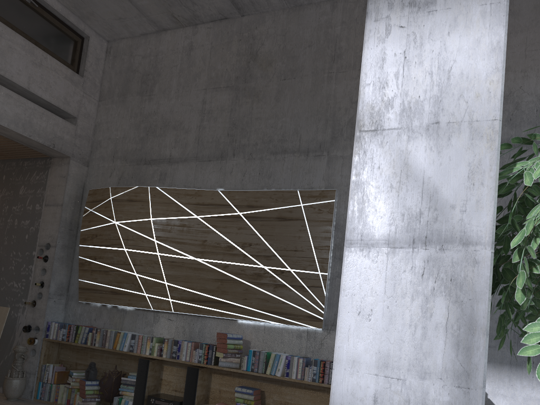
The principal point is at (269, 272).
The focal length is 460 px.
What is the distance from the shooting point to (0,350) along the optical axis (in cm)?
631

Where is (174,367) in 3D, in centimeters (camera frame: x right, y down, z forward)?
(-115, 114, 553)

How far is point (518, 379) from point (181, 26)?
584 cm

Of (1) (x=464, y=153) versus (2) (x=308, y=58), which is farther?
(2) (x=308, y=58)

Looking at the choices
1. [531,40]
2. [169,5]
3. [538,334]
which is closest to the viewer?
[538,334]

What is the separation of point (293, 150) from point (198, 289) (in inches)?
77.1

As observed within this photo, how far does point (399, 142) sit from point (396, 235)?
281mm

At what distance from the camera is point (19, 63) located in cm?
552

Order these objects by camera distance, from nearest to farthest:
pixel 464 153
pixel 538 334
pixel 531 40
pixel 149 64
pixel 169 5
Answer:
pixel 538 334 < pixel 464 153 < pixel 531 40 < pixel 169 5 < pixel 149 64

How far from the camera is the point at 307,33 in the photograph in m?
5.46

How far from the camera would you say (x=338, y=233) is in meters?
4.96

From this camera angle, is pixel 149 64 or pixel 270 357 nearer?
pixel 270 357

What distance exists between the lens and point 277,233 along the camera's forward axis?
205 inches

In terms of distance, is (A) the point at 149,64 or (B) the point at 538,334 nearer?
(B) the point at 538,334

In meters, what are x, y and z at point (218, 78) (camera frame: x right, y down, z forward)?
(-0.66, -2.46, 5.88)

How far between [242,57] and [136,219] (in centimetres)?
241

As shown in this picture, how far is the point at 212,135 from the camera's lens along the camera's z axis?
19.0ft

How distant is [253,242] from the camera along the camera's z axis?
5.33 m

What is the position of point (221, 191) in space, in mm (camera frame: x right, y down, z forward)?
(-587, -975, 5565)

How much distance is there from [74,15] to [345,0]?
3618 millimetres

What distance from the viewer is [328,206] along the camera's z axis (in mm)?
5023

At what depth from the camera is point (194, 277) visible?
18.0 ft

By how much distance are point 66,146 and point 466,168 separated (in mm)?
6087
